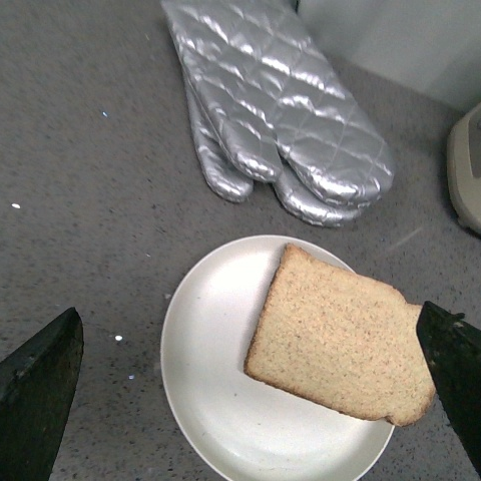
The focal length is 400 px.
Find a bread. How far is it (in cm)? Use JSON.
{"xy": [335, 343], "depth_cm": 30.3}
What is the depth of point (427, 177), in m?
0.43
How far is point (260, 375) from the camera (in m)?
0.28
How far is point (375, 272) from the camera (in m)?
0.36
